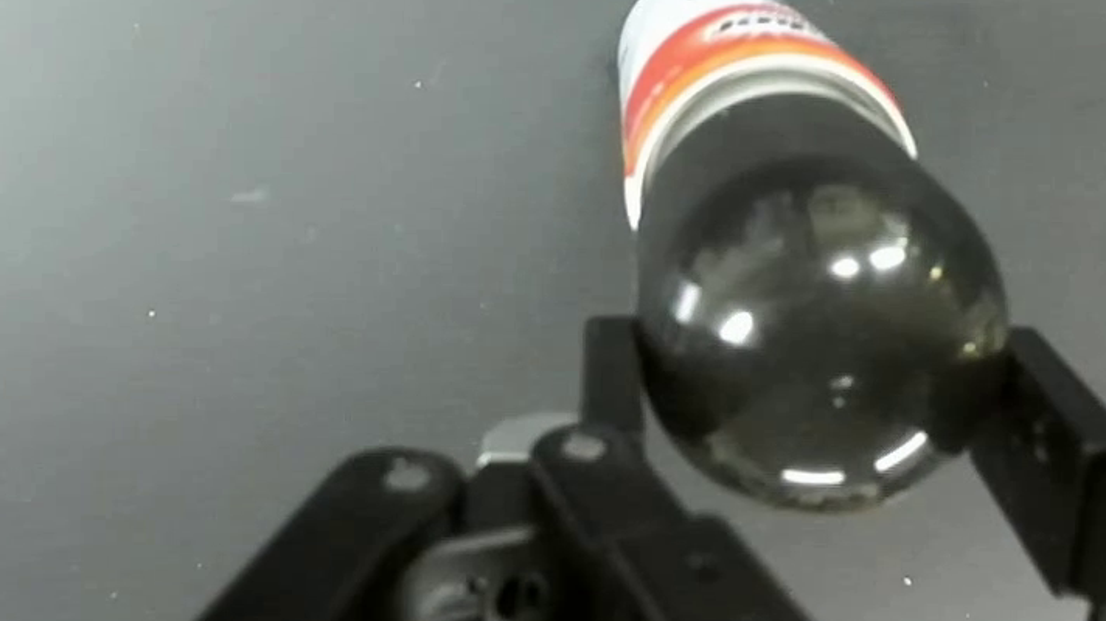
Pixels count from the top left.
The real width of the shiny black lid is roughly 49 millimeters.
Measured from the camera, the can is 209 millimeters away.
